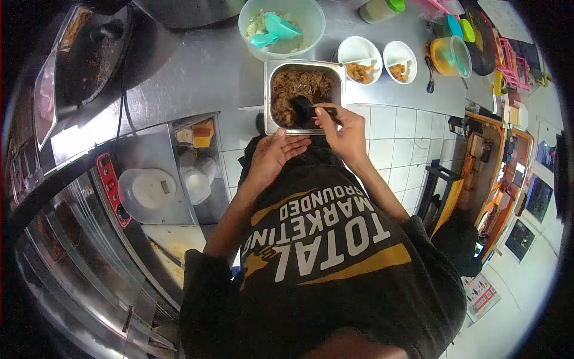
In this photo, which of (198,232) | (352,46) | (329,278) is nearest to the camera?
(329,278)

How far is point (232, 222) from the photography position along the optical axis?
14.30 inches

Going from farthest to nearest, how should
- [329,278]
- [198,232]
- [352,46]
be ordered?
[198,232], [352,46], [329,278]

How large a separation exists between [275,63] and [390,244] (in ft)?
1.210

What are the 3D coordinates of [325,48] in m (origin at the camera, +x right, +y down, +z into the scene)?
(0.109, -0.371, 0.426)

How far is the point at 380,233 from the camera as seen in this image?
0.760 feet

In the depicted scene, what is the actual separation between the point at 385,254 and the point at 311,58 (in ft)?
1.470

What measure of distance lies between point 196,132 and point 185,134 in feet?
0.338

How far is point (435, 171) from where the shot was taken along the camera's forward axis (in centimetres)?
161.2

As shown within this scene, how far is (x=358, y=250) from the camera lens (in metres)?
0.222

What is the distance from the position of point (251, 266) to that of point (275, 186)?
0.609 feet

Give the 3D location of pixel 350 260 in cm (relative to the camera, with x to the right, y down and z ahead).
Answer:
(8.2, 10.6, 21.3)

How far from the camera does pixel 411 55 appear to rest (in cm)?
35.3

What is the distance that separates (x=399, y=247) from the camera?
20.8 cm

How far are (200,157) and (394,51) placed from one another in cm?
110.6

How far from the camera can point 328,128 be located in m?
0.312

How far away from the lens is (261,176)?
36.0 cm

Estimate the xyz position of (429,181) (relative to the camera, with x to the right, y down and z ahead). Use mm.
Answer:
(1676, 32, 1706)

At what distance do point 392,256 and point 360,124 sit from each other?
219mm

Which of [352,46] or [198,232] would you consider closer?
[352,46]

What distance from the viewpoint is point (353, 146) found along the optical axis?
0.985 ft

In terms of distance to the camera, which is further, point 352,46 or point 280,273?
point 352,46
